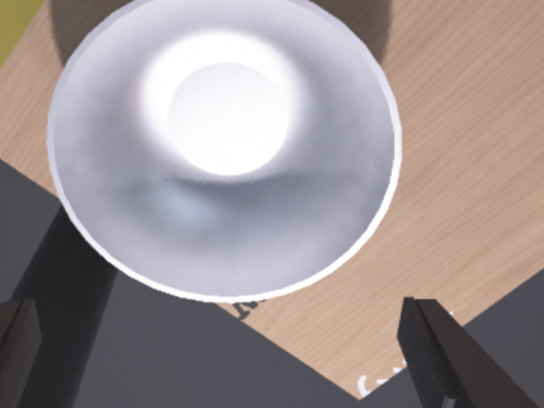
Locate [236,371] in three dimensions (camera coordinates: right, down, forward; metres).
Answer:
(-0.085, 0.402, 1.462)

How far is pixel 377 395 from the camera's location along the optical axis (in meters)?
1.509

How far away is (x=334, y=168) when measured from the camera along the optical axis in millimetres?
305

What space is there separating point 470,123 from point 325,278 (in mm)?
118

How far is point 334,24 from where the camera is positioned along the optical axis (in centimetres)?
23.5

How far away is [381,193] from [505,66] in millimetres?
90

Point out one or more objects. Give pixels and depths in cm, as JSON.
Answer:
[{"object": "bowl", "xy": [224, 141], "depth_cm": 31.1}]

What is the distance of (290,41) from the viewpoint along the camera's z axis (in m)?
0.277

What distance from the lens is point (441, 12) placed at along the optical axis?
286 millimetres

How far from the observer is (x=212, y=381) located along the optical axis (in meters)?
1.479

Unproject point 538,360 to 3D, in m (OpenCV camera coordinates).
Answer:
(0.615, 0.363, 1.459)

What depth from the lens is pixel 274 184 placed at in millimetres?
322

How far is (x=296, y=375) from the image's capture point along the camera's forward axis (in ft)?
4.831

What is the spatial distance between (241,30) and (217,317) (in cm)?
115.5
